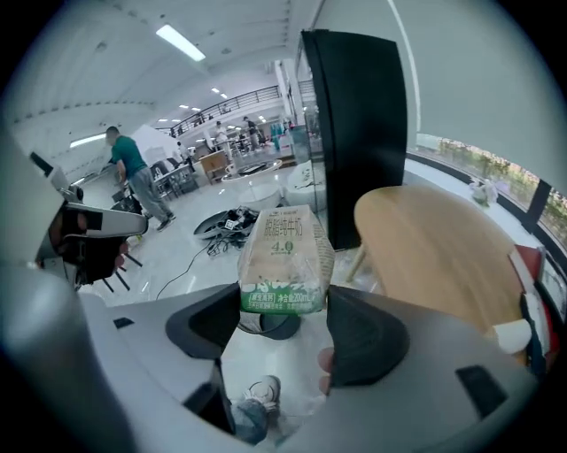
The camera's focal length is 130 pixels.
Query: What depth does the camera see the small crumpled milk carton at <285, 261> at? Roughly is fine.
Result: roughly 10 cm
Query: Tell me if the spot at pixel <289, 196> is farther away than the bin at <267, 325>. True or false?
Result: true
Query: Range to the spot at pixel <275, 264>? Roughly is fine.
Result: roughly 10 cm
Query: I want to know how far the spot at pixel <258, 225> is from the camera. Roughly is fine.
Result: roughly 12 cm
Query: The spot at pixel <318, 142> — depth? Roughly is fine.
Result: roughly 50 cm
